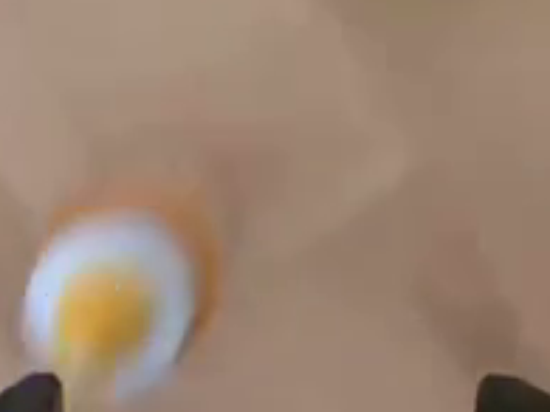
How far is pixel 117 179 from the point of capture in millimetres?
233

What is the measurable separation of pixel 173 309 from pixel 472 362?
12.3cm

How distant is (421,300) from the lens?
0.24m

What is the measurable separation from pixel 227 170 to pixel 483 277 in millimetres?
72

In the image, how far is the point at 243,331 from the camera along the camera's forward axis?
0.24 metres

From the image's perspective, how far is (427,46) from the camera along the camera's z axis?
9.00 inches

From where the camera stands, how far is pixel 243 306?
23.8cm

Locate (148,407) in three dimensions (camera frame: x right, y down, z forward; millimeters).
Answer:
(-35, 55, 242)

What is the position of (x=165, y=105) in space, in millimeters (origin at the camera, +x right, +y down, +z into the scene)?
(-28, -25, 230)

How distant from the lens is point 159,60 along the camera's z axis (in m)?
0.23

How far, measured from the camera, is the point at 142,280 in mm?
139

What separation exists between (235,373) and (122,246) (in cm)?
10.8

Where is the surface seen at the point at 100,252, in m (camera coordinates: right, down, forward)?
(-0.028, 0.007, 0.140)

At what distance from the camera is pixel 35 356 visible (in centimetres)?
23.9

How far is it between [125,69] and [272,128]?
0.130 feet

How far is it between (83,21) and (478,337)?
12.9 cm

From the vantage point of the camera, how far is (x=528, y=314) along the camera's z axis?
0.787 ft
